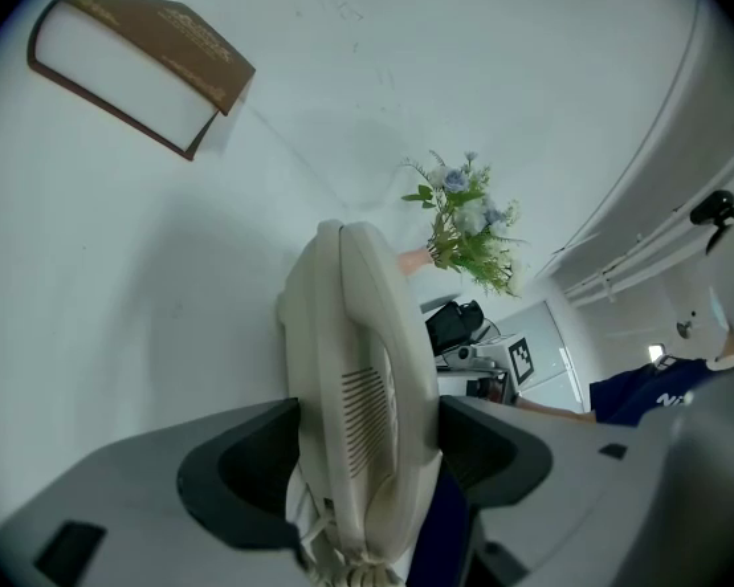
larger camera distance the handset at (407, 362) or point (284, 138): Point (284, 138)
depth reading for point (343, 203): 0.465 m
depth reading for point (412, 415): 0.071 m
